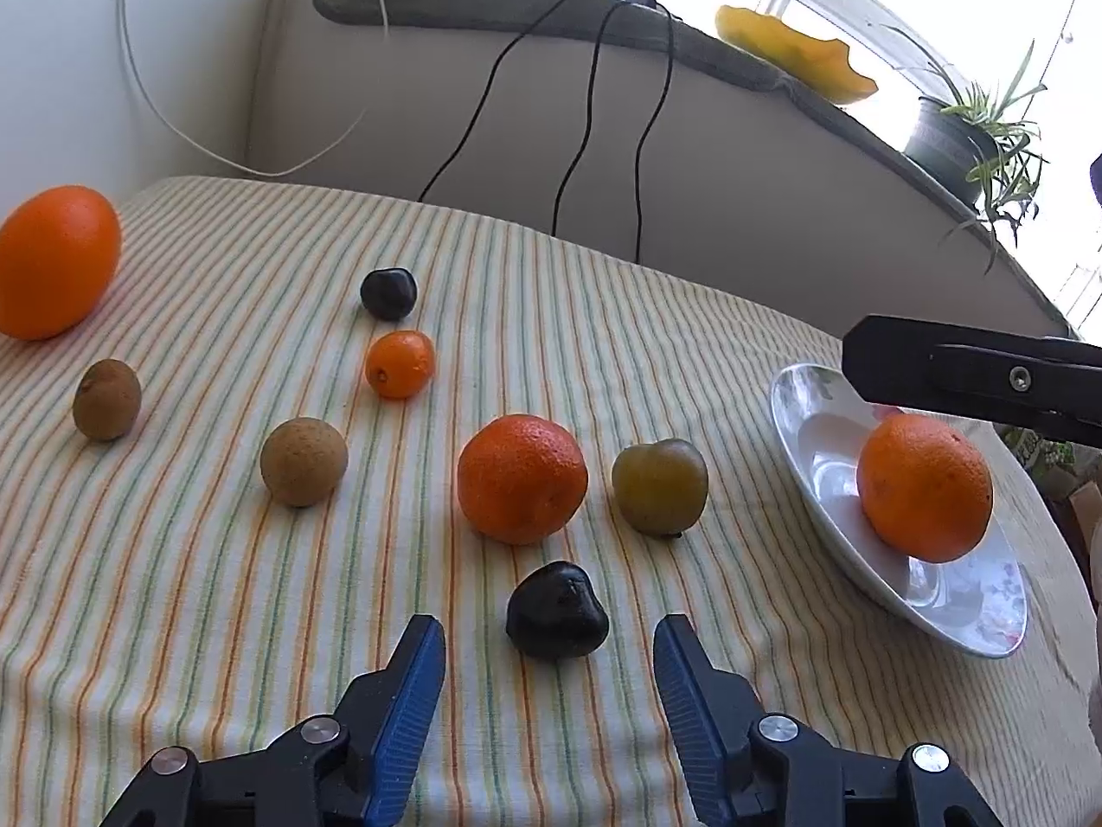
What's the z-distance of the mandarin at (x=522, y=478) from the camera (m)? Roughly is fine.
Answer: 0.14
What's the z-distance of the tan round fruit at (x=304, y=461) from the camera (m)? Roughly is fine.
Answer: 0.13
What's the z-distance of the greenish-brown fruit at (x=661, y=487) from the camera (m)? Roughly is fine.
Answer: 0.17
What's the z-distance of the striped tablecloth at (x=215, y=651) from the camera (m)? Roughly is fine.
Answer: 0.11
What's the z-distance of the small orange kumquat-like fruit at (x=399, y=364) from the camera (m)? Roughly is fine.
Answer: 0.18
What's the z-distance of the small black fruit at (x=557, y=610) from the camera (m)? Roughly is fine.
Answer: 0.13
